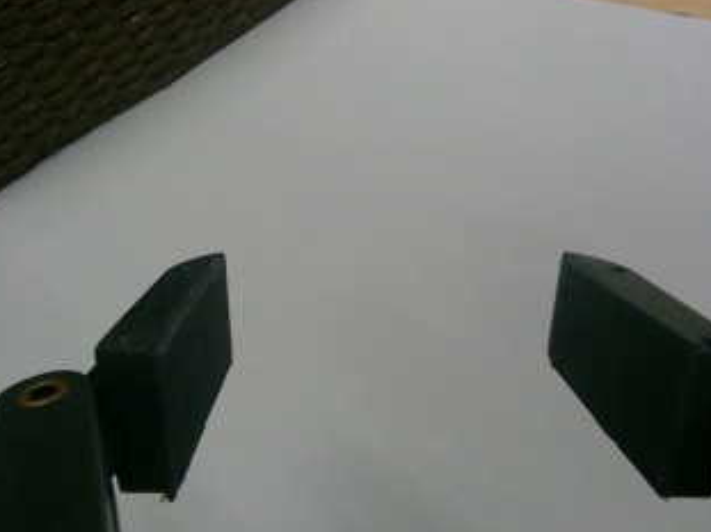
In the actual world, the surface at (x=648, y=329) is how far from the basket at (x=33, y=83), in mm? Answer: Around 389 millimetres.
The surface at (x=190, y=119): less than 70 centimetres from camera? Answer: yes
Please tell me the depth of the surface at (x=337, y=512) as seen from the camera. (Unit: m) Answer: It's about 0.190 metres away.
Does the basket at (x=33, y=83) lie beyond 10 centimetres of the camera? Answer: yes
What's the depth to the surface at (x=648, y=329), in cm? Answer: Close to 7.7 centimetres.
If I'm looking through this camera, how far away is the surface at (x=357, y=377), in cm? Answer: It's 22.2 centimetres away.
